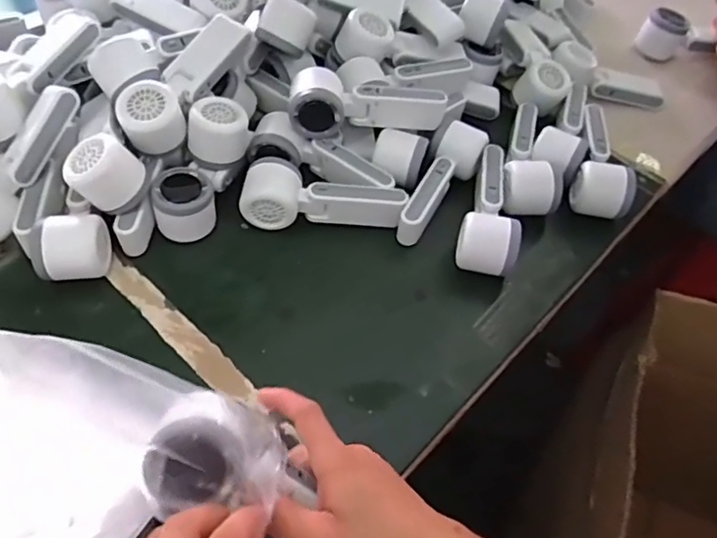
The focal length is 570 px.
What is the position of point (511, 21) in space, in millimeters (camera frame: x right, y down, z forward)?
(216, -349, 805)

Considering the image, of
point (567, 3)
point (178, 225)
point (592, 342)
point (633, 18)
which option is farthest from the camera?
point (592, 342)

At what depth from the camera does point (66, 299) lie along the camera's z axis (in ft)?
1.73

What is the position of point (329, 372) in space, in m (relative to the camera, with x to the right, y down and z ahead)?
(-0.026, 0.092, 0.510)

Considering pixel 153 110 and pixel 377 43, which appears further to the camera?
pixel 377 43

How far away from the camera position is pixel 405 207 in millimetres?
587

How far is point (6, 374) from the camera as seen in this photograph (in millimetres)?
421

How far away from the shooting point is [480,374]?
0.53 m

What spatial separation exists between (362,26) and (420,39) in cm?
7.9

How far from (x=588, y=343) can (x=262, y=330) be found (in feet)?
3.35

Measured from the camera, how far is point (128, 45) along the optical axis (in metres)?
0.58

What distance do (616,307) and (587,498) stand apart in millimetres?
637

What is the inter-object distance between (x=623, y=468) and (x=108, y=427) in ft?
1.80

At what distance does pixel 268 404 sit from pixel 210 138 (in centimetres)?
30.5

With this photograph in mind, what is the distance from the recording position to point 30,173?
1.785 ft

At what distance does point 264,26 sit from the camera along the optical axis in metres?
0.65

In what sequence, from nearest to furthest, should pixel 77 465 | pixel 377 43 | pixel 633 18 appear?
pixel 77 465
pixel 377 43
pixel 633 18

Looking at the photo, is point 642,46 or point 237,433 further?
point 642,46

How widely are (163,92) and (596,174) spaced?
45.1 centimetres

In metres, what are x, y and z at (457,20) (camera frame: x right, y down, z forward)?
(0.119, -0.297, 0.685)

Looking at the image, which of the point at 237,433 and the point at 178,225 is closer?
the point at 237,433

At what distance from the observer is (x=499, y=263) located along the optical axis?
56.0cm

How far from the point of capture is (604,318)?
128.4 centimetres
